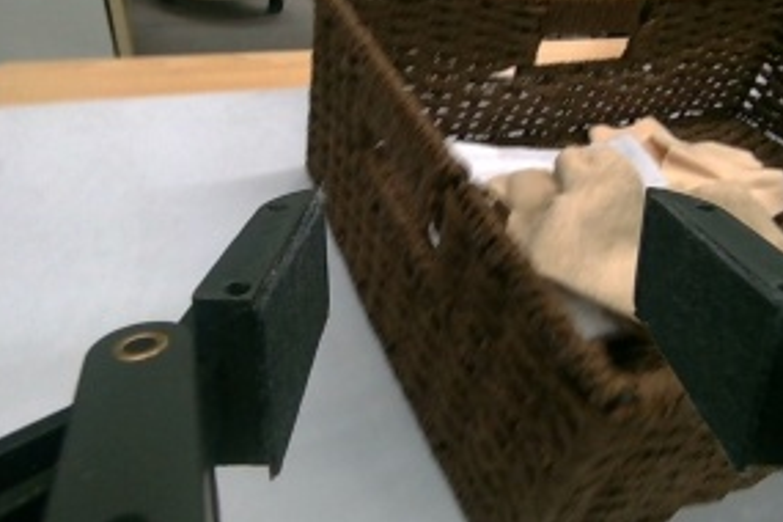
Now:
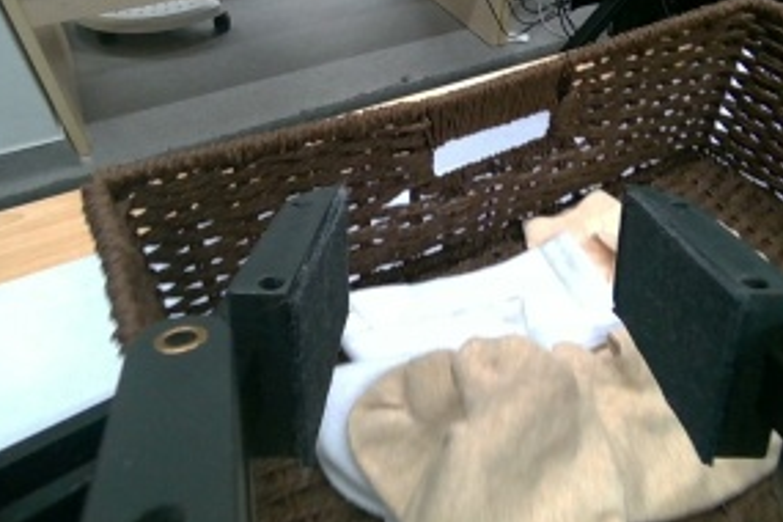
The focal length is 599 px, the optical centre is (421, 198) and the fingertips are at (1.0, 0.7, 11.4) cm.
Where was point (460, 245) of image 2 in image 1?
[536, 136]
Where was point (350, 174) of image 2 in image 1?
[479, 37]
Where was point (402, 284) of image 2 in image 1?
[494, 145]
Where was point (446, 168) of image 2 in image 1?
[544, 60]
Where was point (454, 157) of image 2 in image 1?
[553, 52]
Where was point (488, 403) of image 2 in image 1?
[586, 182]
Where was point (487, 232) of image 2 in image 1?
[559, 130]
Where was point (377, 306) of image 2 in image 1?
[474, 154]
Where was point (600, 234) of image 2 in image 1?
[655, 138]
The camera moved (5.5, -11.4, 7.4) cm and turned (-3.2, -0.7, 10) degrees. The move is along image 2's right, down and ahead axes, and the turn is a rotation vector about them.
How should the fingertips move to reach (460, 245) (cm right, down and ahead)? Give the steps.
Match in image 1: (536, 136)
Lens distortion: small
Without the rotation = (536, 136) rotated by (3.2, 0.7, -10) degrees = (529, 82)
Parallax in y = 82 − 245 = -163 px
Pixels from centre = 82 − 198 = -116 px
Depth = (focal length × move down − pixels from centre × move ahead) / parallax = (599 × (-11.4) − (-116) × 7.4) / (-163) = (-6828.6 − (-858.4)) / (-163) = -5970.2 / (-163) = 36.6 cm
Right of the camera = (x − centre x) × depth / focal length = (460 − 421) × 36.6 / 599 = 2.4 cm
Down from the camera = (y − centre y) × depth / focal length = (245 − 198) × 36.6 / 599 = 2.9 cm
From the fingertips = (right, down, depth) − fingertips = (2.4, 2.9, 36.6) − (1.0, 0.7, 11.4) = (1.4, 2.2, 25.2) cm
Would closing now pinch that exact spot? no
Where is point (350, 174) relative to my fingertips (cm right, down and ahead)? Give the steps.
Match in image 1: (479, 37)
Lens distortion: small
Without the rotation = (479, 37) rotated by (3.2, 0.7, -10) degrees = (455, -8)
Parallax in y = -8 − 174 = -182 px
Pixels from centre = -8 − 198 = -206 px
Depth = (focal length × move down − pixels from centre × move ahead) / parallax = (599 × (-11.4) − (-206) × 7.4) / (-182) = (-6828.6 − (-1524.4)) / (-182) = -5304.2 / (-182) = 29.1 cm
Right of the camera = (x − centre x) × depth / focal length = (350 − 421) × 29.1 / 599 = -3.4 cm
Down from the camera = (y − centre y) × depth / focal length = (174 − 198) × 29.1 / 599 = -1.2 cm
From the fingertips = (right, down, depth) − fingertips = (-3.4, -1.2, 29.1) − (1.0, 0.7, 11.4) = (-4.4, -1.9, 17.7) cm
Would closing now pinch that exact spot? no
